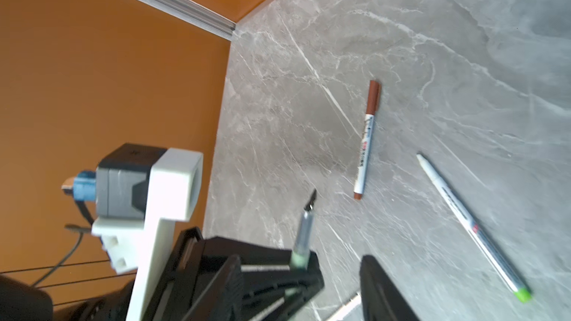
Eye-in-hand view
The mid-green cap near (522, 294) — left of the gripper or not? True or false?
False
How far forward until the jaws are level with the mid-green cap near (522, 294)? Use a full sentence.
The gripper's remaining advance to be level with the mid-green cap near (522, 294) is 54 mm.
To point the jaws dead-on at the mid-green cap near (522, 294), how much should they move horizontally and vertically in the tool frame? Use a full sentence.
It's 164 mm right and 100 mm down in the gripper's frame.
